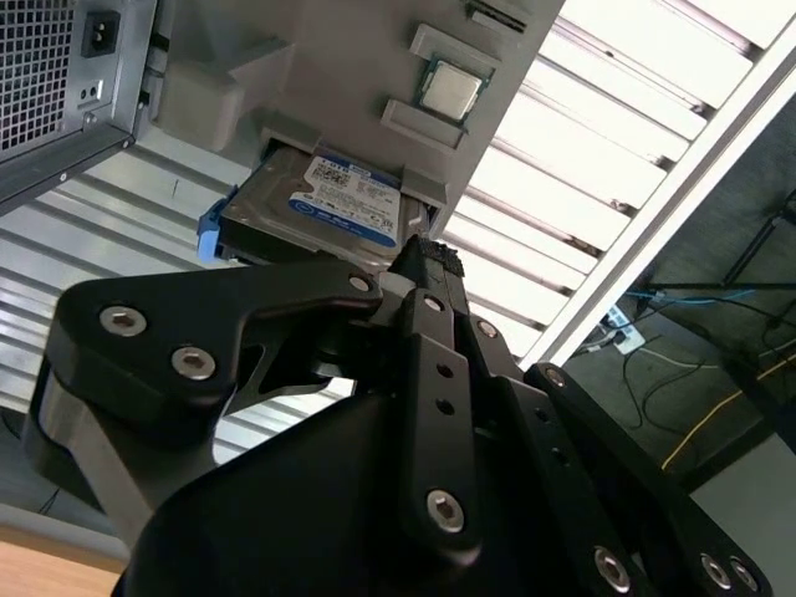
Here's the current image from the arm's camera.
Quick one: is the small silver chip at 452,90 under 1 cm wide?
No.
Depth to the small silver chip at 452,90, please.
31.2 cm.
